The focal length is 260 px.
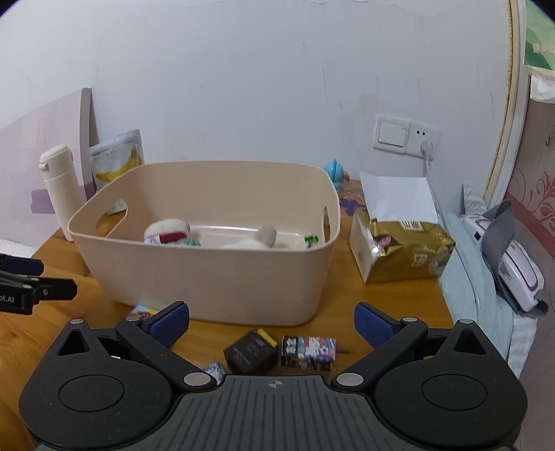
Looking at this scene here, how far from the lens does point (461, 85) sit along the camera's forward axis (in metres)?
0.424

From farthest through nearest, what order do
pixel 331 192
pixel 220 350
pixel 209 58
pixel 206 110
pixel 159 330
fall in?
pixel 206 110 > pixel 209 58 > pixel 331 192 > pixel 220 350 > pixel 159 330

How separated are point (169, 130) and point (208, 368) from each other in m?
0.599

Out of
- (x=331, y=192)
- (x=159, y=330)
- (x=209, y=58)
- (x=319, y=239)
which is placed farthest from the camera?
(x=209, y=58)

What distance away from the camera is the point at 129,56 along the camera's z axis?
46.1 centimetres

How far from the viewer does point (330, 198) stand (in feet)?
0.949

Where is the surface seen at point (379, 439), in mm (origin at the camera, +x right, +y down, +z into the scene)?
(20, 38, 37)

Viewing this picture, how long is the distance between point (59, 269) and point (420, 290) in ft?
1.872

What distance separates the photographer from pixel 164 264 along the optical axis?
0.673ft

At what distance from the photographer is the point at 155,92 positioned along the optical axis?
0.526 meters

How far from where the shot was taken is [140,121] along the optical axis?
576 millimetres

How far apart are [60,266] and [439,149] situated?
864mm

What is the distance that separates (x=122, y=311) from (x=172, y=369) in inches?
10.87

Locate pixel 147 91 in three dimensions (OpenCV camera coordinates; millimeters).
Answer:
(-330, -394, 524)

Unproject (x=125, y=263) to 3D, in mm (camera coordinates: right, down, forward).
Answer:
(-142, 18, 214)

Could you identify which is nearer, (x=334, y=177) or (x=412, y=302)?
(x=412, y=302)

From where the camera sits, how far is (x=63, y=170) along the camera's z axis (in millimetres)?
315

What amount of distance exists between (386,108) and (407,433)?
2.071ft

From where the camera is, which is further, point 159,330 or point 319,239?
point 319,239

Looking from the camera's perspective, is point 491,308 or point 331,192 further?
point 491,308

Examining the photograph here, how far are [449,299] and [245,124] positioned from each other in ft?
1.823

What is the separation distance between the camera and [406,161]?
0.574 meters

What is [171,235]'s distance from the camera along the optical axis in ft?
1.117
